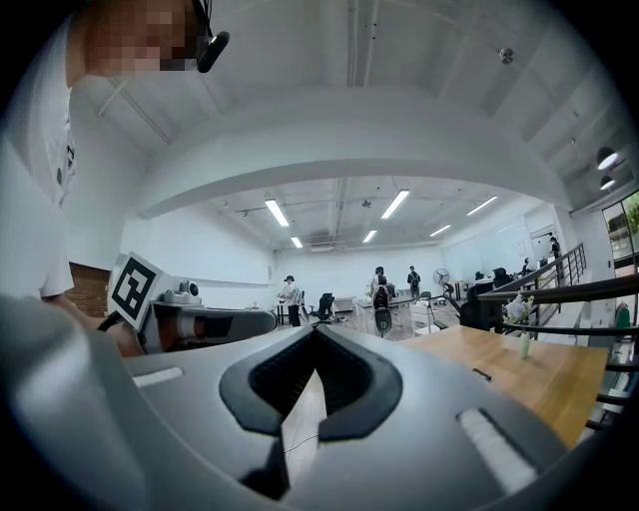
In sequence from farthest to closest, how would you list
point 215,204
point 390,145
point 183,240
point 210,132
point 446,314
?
point 446,314 → point 215,204 → point 183,240 → point 210,132 → point 390,145

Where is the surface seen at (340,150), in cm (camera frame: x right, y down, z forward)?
(17.8, -80.9, 105.4)

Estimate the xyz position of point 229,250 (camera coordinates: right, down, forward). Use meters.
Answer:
(-2.267, -0.071, 3.529)

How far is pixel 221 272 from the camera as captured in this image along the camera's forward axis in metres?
3.19

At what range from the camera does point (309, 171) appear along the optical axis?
3.728 feet

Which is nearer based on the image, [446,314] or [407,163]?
[407,163]

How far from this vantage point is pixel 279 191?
10.515 ft

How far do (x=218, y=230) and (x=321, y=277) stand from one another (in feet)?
12.88

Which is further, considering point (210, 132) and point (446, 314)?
point (446, 314)

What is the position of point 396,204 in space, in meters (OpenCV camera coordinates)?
(1.711, -1.063, 3.006)

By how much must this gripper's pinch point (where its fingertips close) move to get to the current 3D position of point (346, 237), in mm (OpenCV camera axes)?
(1102, -659, 5620)

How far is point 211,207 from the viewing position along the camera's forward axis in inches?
114.72

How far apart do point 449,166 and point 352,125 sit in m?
0.98

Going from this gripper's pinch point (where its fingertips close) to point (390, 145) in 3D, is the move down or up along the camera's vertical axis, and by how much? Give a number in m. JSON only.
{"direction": "up", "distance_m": 0.968}

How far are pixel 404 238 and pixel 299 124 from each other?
5.97 metres

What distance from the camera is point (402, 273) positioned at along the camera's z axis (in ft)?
18.94

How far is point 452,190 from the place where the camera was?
11.671 ft

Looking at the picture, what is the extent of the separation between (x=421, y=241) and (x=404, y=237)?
0.81 meters

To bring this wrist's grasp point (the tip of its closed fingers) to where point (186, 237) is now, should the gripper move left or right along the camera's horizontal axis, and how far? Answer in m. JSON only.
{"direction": "left", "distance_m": 2.433}

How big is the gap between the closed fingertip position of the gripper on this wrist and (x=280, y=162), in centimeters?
125.0

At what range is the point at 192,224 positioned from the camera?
2410 millimetres

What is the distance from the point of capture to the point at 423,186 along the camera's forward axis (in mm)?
3521

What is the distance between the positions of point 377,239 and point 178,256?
6111 millimetres

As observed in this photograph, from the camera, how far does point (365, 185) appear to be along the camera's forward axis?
356.3 centimetres

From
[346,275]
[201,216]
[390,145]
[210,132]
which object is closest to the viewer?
[390,145]

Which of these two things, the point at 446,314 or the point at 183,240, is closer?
the point at 183,240

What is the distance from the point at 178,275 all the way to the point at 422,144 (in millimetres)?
3806
